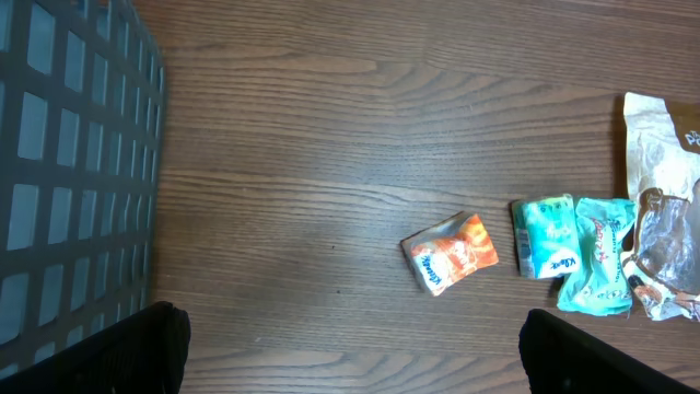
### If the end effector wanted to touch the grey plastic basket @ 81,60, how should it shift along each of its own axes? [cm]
left by 13.2 cm, then up by 5.7 cm, then forward by 11.3 cm

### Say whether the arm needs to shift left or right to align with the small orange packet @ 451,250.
right

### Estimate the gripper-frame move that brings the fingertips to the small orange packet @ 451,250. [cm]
right by 8.9 cm, then down by 10.9 cm, then forward by 19.3 cm

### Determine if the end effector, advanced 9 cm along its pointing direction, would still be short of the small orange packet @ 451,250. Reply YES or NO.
YES

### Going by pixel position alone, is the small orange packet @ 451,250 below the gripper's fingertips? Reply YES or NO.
NO

